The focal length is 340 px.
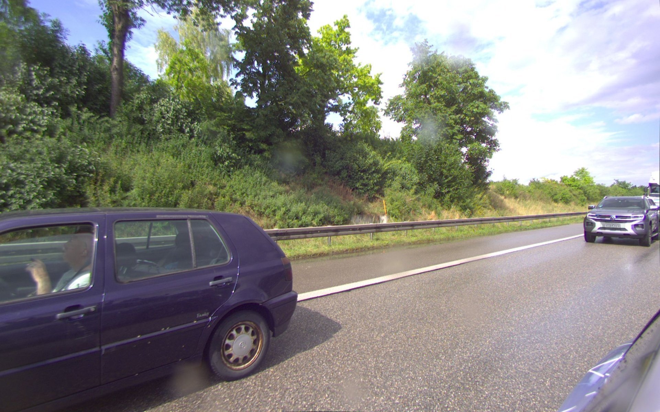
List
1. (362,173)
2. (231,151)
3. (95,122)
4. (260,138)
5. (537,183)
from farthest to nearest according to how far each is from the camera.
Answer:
(537,183) > (362,173) > (260,138) > (231,151) > (95,122)

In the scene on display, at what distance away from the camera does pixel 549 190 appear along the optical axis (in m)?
51.5

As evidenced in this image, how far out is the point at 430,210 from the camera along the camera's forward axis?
66.1 feet

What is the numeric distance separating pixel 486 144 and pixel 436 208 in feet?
30.5

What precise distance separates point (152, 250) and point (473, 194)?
2587cm

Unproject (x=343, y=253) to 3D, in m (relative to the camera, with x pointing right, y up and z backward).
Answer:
(0.54, -1.47, -10.19)

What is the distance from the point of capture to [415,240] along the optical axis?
1264 cm

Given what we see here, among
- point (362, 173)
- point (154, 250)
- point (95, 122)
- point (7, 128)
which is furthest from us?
point (362, 173)

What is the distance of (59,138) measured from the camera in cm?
963

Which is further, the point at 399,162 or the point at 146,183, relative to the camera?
the point at 399,162

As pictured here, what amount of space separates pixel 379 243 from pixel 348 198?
6266 millimetres

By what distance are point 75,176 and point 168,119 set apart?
449 centimetres

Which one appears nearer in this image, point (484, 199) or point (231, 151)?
point (231, 151)

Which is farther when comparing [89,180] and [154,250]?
[89,180]

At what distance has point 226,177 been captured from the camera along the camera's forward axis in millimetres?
13529

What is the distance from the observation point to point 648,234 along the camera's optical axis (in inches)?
475

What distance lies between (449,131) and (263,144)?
1413 cm

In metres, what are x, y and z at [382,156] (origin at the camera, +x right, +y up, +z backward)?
(3.76, 2.87, -22.41)

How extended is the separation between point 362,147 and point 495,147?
1412 centimetres

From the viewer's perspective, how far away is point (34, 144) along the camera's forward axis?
929 centimetres

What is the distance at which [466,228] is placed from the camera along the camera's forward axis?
1654 cm

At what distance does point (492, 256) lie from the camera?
29.8 feet

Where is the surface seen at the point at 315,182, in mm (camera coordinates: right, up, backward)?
(-486, 924, -16388)
